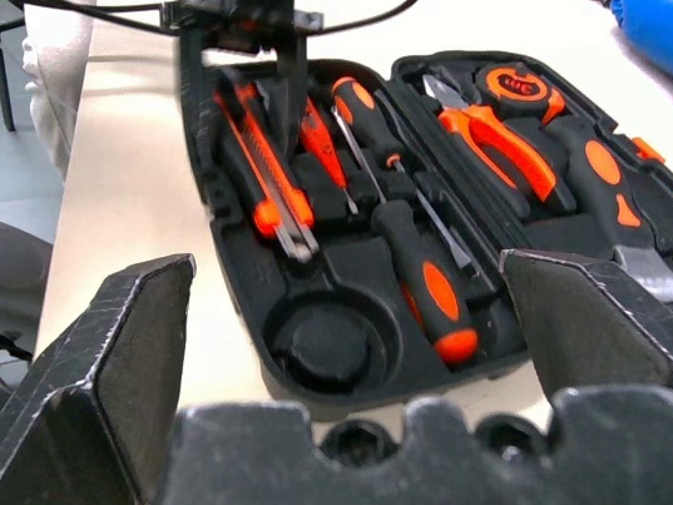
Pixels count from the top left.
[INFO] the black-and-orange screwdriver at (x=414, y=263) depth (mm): 241
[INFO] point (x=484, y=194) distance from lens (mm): 280
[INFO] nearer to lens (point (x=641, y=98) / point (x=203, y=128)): point (x=203, y=128)
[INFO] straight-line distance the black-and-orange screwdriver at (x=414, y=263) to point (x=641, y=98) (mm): 345
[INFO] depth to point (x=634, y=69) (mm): 488
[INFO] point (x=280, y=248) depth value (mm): 235
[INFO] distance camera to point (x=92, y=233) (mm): 248
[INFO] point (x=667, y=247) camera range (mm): 287
